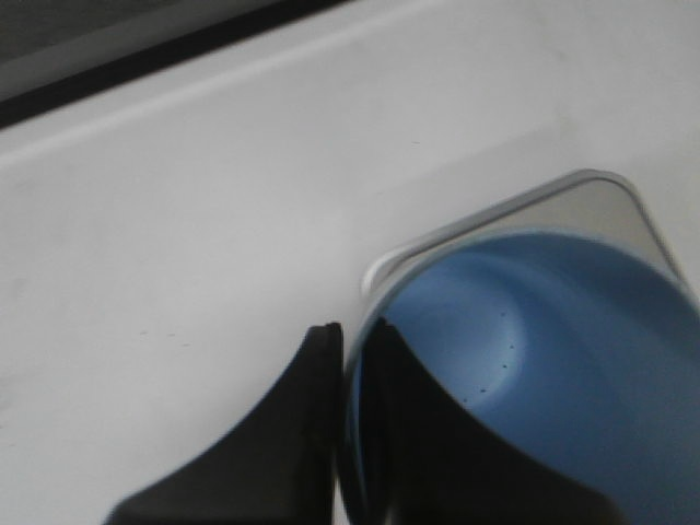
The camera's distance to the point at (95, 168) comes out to 29 cm.
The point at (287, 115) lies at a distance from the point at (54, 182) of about 13 cm.
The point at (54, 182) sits 29 cm from the camera.
